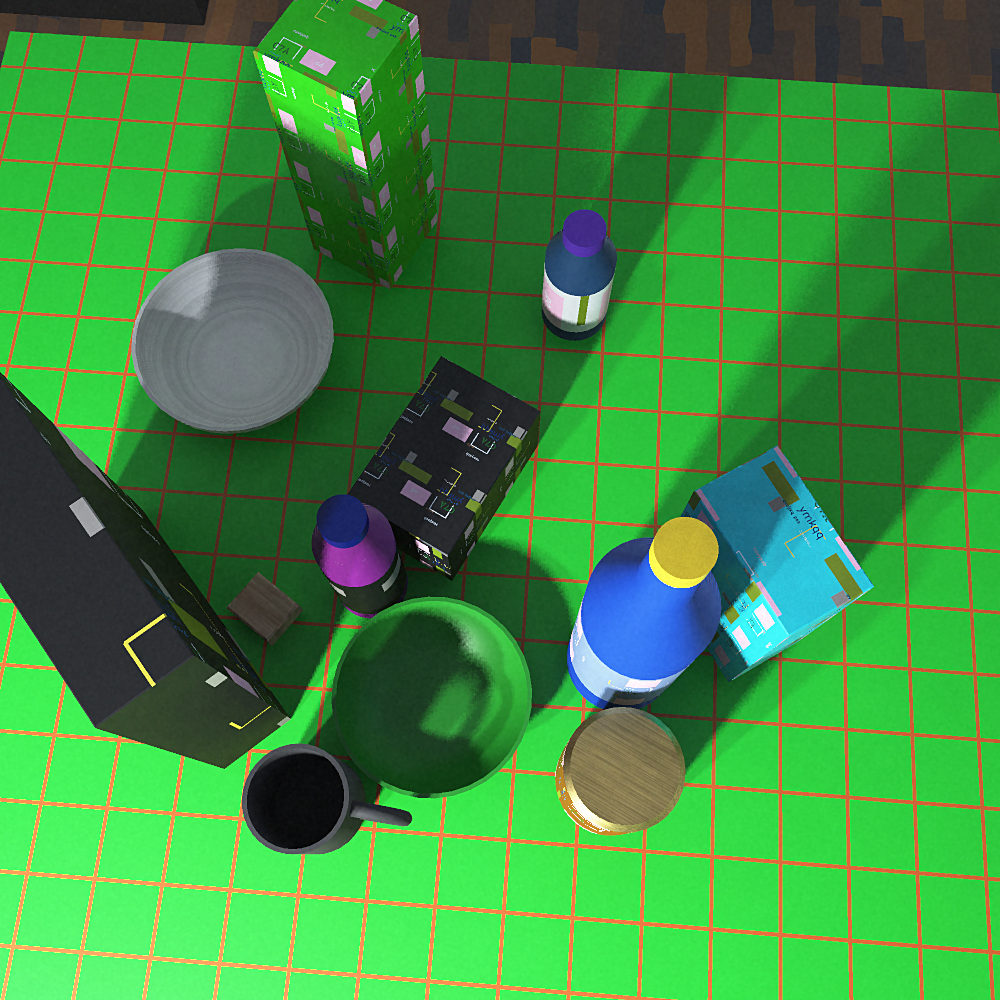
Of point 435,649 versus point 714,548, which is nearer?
point 714,548

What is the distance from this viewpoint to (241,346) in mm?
868

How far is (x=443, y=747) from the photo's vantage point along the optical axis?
2.538 ft

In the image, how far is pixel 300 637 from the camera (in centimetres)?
80.2

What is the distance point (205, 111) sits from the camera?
0.94 meters

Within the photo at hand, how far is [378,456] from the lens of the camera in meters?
0.77

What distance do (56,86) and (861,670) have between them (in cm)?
81.1

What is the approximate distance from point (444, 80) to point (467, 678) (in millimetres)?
513

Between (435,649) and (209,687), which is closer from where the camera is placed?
(209,687)

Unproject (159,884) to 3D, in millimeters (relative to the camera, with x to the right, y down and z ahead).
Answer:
(-231, 260, 750)

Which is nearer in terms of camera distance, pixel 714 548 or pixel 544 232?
pixel 714 548

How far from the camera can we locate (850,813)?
764 mm

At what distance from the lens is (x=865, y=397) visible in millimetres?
859

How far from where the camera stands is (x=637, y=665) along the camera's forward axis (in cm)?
60.7

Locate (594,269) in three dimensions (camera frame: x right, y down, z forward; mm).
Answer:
(67, -163, 784)

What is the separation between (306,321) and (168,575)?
26.7cm

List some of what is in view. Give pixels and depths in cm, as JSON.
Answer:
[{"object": "mug", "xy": [308, 802], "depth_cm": 76.2}, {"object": "can", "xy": [620, 772], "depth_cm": 66.5}]

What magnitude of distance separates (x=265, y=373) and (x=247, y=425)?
2.71 inches
